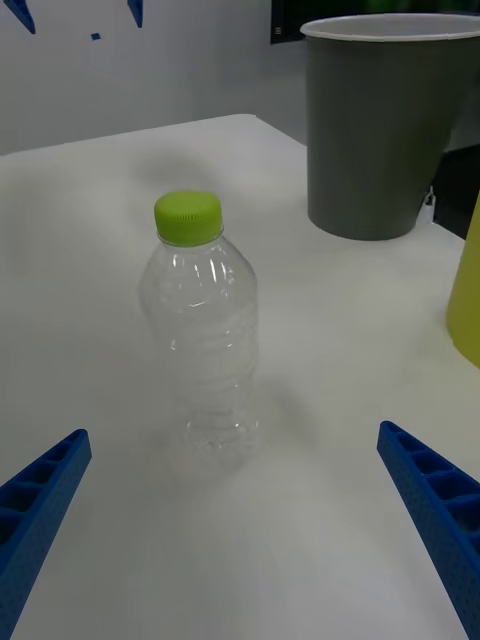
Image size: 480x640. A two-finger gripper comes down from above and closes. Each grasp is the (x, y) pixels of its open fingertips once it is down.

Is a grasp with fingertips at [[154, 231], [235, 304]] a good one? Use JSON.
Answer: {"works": true}

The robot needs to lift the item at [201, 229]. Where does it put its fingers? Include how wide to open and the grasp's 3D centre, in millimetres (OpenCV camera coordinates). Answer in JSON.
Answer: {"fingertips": [[134, 239], [257, 294]], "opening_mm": 83, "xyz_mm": [-23, -29, 197]}

